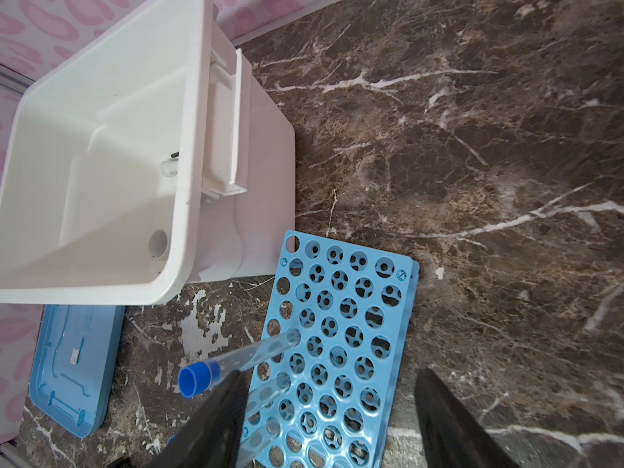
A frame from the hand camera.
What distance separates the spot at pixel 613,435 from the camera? Roughly 175 millimetres.
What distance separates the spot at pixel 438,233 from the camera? Roughly 251 millimetres.
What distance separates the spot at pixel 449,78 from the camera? Roughly 269 millimetres.
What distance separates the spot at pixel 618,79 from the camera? Roughly 203 millimetres.
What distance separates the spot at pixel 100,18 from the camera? Roughly 470 millimetres.
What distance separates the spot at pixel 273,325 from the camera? Roughly 286 millimetres.
